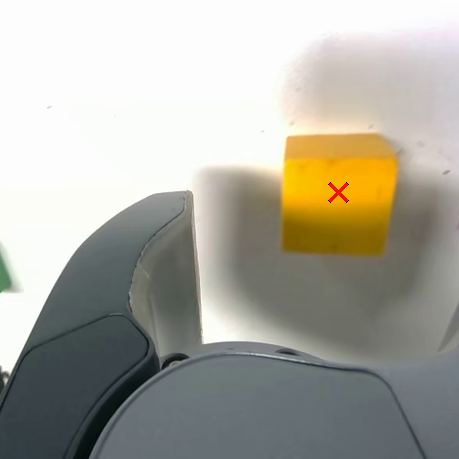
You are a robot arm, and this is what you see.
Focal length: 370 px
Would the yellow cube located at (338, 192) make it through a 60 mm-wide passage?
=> yes
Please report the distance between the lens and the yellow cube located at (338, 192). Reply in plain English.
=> The yellow cube located at (338, 192) is at a depth of 139 mm.
